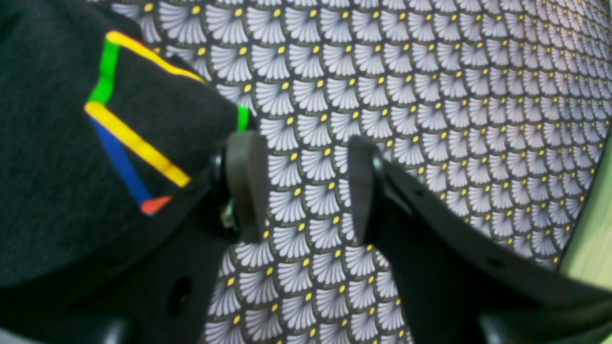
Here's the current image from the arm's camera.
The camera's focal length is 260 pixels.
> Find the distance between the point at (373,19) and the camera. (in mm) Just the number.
217
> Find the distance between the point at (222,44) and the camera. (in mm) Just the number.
182
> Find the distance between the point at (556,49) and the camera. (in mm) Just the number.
287
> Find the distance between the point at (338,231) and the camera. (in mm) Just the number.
207
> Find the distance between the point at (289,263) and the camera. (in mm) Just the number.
195
